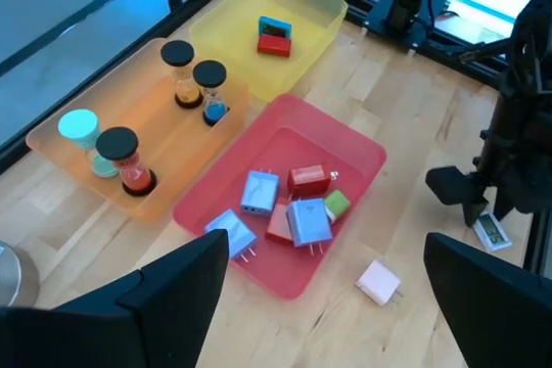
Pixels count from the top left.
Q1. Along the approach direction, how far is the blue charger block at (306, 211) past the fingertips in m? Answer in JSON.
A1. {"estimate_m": 0.296}

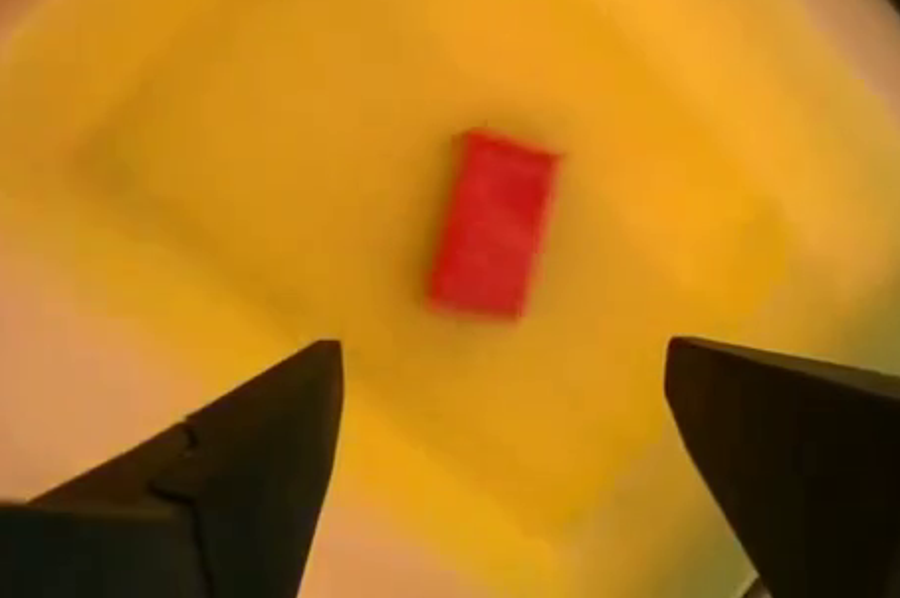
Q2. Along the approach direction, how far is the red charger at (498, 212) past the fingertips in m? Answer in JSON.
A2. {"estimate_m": 0.118}

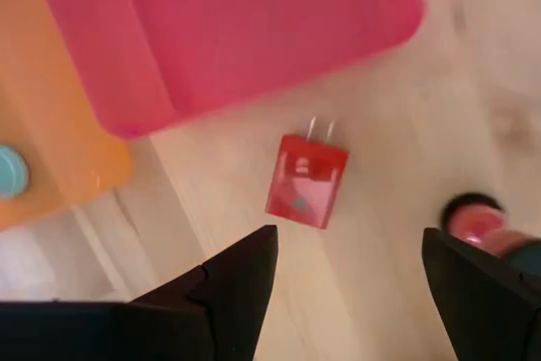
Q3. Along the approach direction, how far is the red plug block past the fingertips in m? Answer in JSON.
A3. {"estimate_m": 0.114}

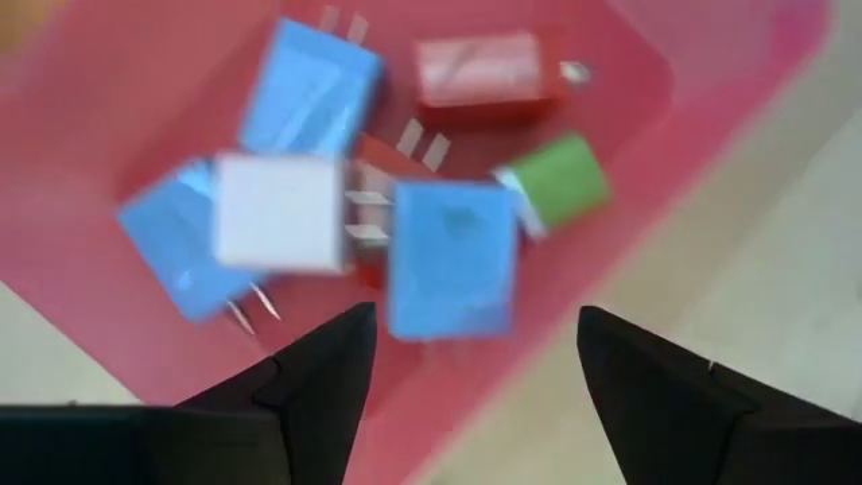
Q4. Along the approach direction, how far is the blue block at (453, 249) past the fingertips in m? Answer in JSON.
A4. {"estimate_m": 0.050}

